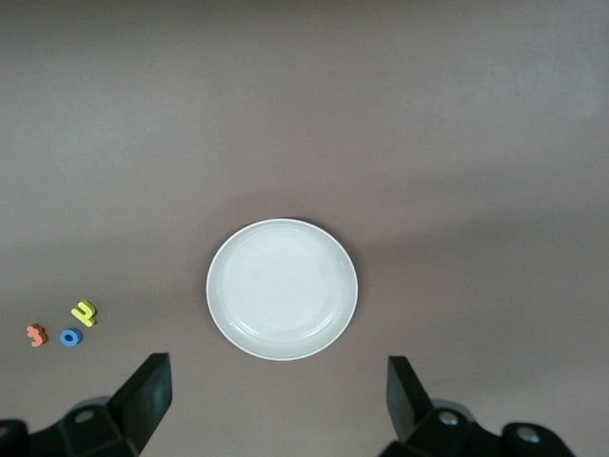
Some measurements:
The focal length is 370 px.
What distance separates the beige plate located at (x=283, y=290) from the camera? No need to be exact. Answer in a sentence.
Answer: The beige plate located at (x=283, y=290) appears at a camera distance of 50 cm.
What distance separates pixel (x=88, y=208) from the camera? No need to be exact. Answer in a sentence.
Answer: Pixel (x=88, y=208) appears at a camera distance of 48 cm.
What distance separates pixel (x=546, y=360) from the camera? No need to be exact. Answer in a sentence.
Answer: Pixel (x=546, y=360) appears at a camera distance of 54 cm.
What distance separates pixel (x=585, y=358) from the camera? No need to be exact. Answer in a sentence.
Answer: Pixel (x=585, y=358) appears at a camera distance of 54 cm.
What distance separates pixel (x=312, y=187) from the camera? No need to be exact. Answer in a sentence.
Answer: Pixel (x=312, y=187) appears at a camera distance of 48 cm.
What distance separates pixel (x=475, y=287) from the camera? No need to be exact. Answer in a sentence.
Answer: Pixel (x=475, y=287) appears at a camera distance of 51 cm.
